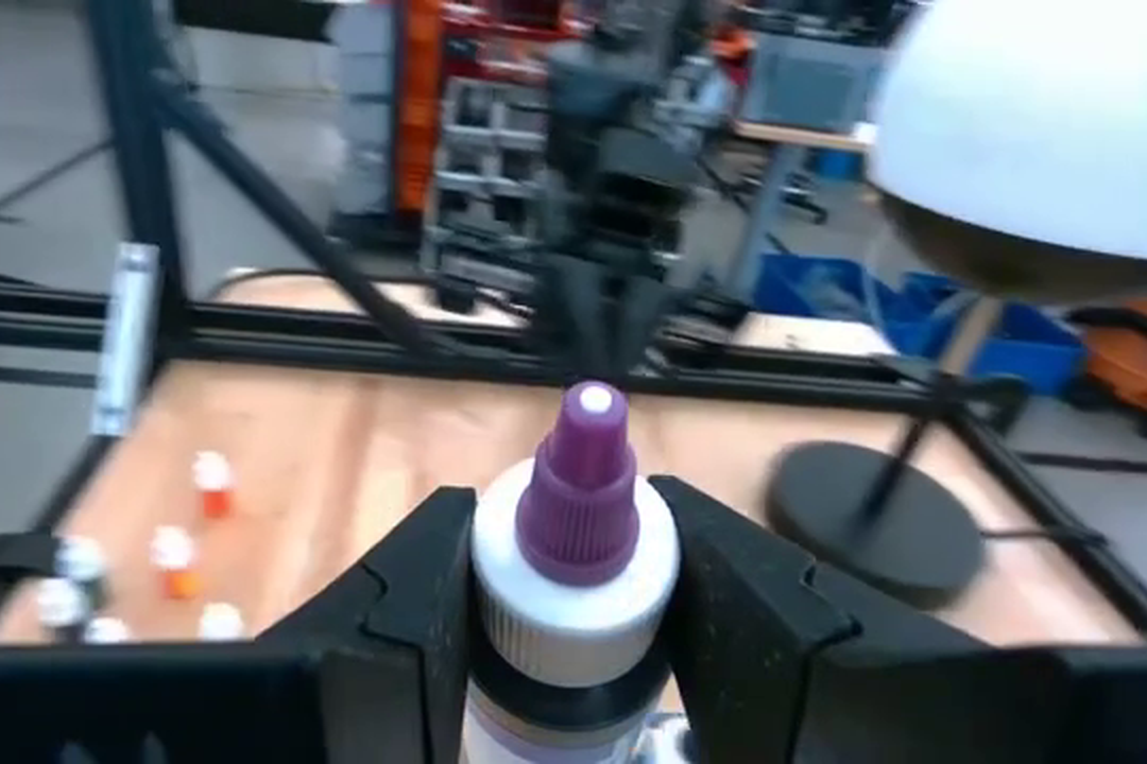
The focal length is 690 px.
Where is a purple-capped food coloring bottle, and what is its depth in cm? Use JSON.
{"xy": [572, 529], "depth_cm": 7.6}
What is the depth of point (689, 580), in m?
0.087
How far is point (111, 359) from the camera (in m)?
0.521
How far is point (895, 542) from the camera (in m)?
0.472
